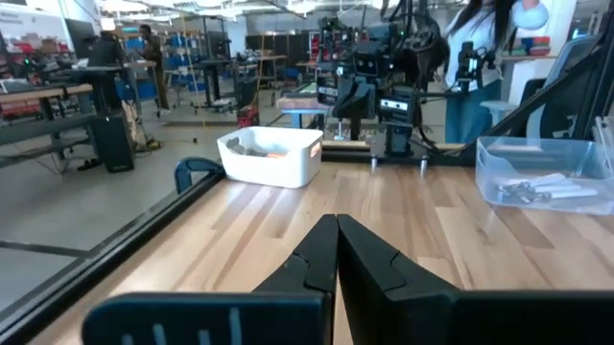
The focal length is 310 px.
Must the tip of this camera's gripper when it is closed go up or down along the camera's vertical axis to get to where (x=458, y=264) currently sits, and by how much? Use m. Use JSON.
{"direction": "down", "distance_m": 0.088}

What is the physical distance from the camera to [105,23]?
409.7cm

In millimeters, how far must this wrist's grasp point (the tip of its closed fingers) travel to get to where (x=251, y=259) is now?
313

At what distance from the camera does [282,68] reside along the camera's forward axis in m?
4.614

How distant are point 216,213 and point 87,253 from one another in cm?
193.5

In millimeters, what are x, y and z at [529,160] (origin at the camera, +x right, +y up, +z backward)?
(429, 29, -600)

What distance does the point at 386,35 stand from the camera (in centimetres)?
53.3

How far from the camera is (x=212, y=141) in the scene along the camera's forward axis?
4.282 meters

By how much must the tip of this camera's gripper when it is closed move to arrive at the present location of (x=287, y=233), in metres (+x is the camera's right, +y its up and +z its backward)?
(-0.042, -0.066, -0.345)

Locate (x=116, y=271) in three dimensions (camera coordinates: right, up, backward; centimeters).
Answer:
(-23.9, -12.0, -38.2)

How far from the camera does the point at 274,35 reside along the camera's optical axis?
14.684 feet

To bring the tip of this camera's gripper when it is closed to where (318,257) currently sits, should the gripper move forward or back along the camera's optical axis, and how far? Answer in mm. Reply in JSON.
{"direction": "back", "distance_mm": 38}

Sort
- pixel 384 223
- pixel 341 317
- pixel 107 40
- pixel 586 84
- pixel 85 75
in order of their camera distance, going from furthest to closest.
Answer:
pixel 107 40, pixel 85 75, pixel 586 84, pixel 384 223, pixel 341 317

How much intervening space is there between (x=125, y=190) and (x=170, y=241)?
2.847 meters

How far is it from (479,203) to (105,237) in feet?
7.740

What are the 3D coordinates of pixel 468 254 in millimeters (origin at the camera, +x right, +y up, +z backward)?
(202, -100, -392)

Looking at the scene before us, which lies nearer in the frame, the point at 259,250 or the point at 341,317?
the point at 341,317

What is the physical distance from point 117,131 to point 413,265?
375.5 cm

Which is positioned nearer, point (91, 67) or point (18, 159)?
point (18, 159)

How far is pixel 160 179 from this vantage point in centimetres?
309.1

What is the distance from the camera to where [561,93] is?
23.68 inches

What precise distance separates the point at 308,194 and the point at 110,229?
2198 mm

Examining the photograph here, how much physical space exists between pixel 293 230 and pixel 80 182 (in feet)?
11.328

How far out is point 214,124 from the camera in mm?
4833

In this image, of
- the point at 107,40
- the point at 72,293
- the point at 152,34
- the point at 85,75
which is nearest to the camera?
the point at 72,293

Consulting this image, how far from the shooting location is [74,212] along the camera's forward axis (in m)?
2.476

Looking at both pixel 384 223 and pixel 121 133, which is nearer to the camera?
pixel 384 223
